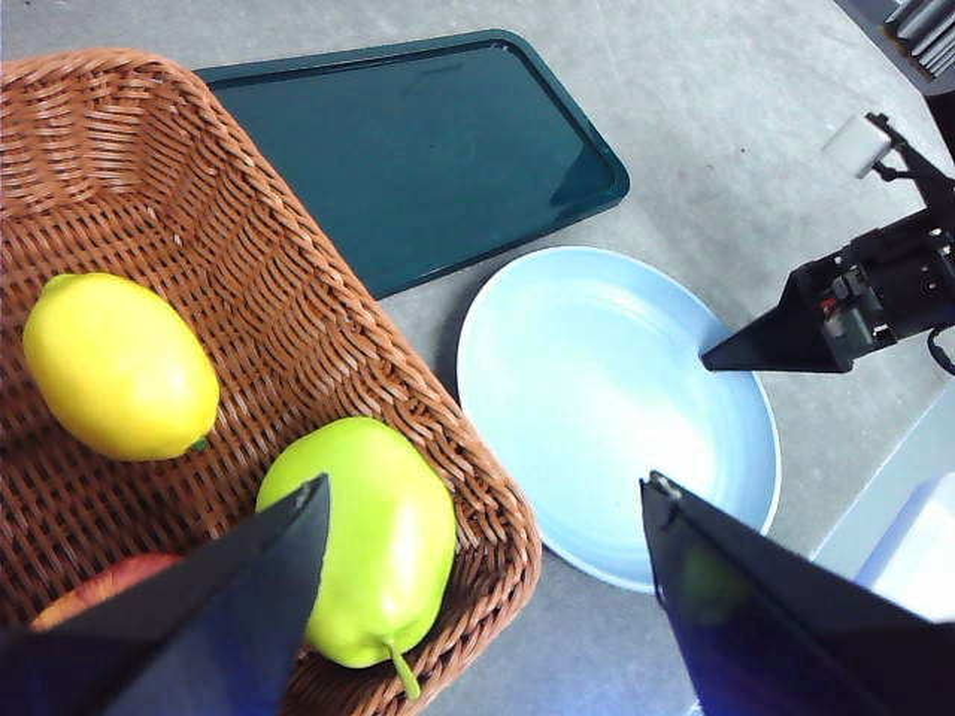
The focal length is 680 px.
Would the lemon go between two walls 1 inch apart? Yes or no?
=> no
What's nearer the camera in this picture, the wicker basket or the lemon?
=> the lemon
